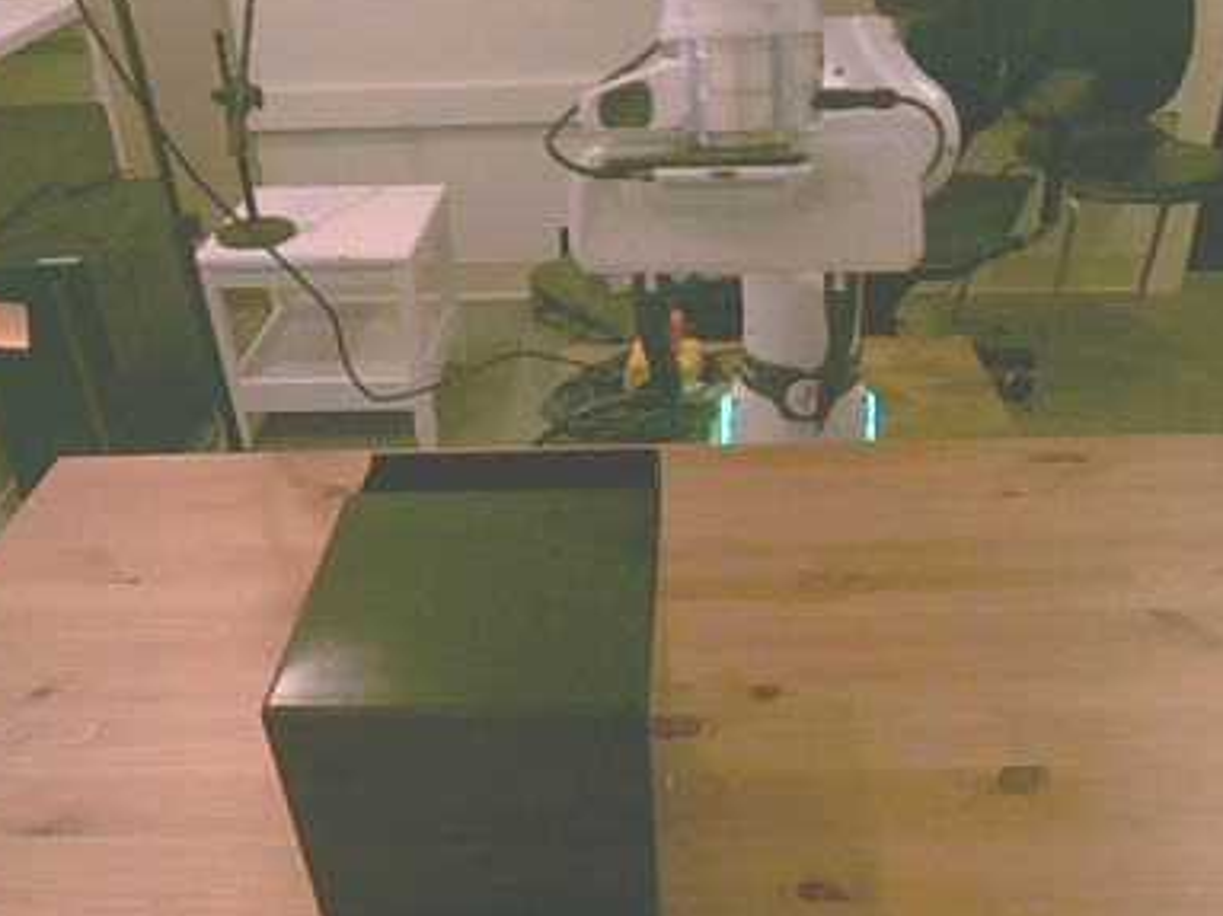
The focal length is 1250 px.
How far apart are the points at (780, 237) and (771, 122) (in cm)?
6.6
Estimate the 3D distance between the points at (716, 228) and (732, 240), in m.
0.011
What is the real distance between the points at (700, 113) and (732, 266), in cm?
8.9
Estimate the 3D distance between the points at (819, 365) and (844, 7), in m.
0.200
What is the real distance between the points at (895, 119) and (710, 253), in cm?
12.0
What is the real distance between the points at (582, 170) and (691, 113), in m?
0.074
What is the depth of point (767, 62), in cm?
63.1
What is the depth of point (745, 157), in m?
0.661
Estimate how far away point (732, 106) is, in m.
0.640
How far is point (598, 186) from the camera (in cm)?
69.8
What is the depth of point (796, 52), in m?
0.635
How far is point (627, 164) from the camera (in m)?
0.685
